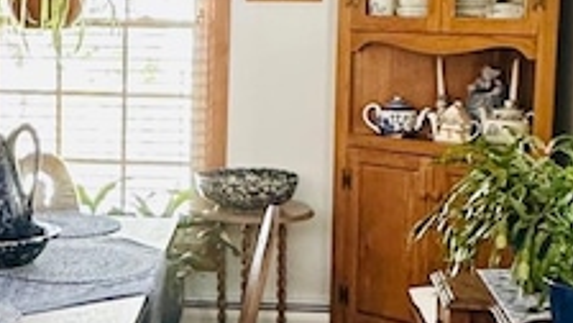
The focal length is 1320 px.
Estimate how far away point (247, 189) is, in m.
4.852
